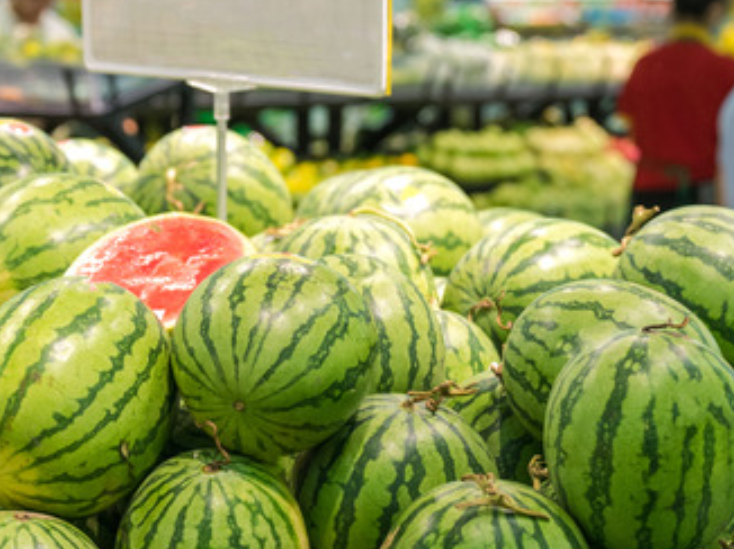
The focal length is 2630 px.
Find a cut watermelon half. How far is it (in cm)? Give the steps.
Position in the image: (163, 259)
Edge pixels: (66, 275), (251, 244)
Apparent span = √((251 - 66)² + (275 - 244)²) = 188 px
True span ≈ 23.1 cm
Distance = focal length × true span / apparent span = 2630 × 23.1 / 188 = 323.2 cm
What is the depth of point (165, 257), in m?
3.237
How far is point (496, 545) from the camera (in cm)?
271.0
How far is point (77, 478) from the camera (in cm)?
291.4
